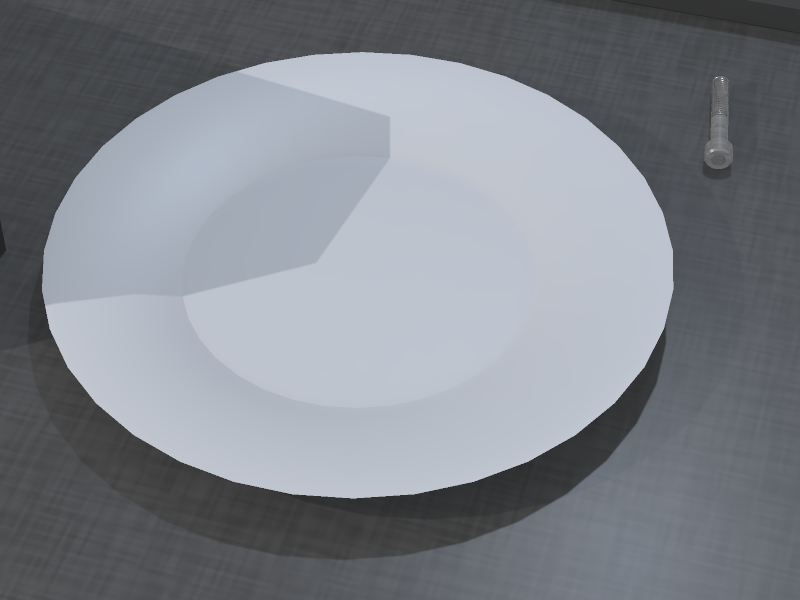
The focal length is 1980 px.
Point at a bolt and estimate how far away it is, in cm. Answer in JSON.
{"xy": [719, 127], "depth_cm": 66.2}
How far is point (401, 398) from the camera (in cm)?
58.3
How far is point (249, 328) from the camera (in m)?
0.60
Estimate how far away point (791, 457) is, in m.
0.57
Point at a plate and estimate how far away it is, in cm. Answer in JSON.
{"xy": [357, 275], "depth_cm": 61.8}
